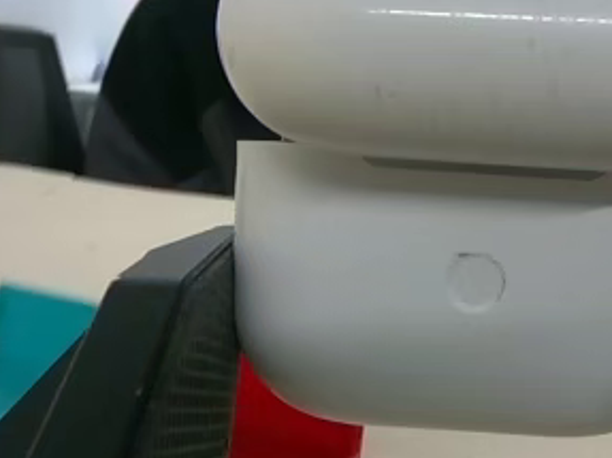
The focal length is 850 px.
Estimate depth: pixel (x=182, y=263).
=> 89 mm
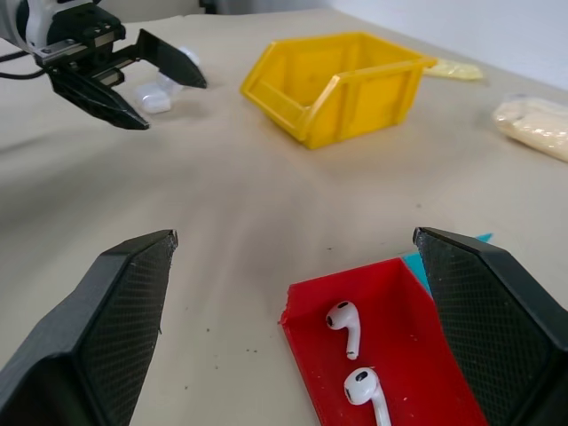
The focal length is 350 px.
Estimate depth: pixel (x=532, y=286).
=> 66 mm
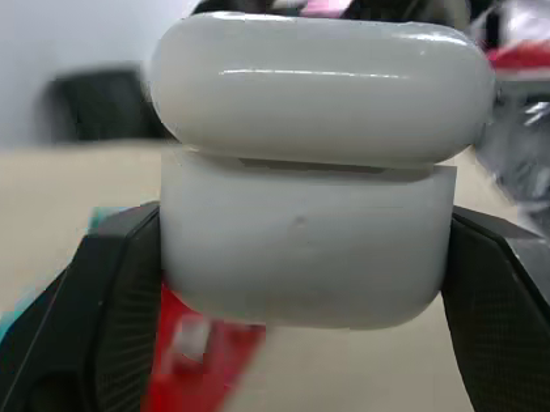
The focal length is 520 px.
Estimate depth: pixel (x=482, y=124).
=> 81 mm
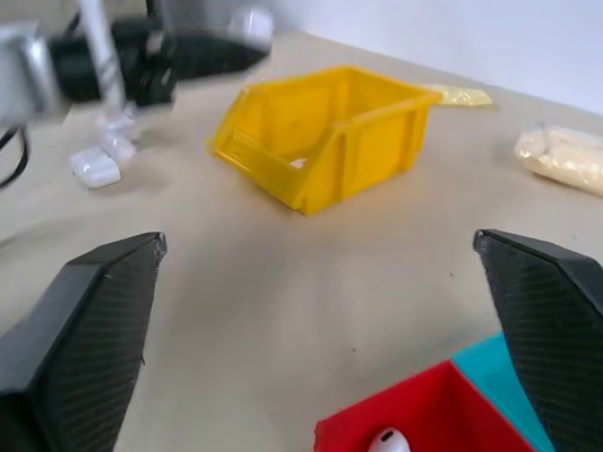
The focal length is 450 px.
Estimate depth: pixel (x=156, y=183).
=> 443 mm
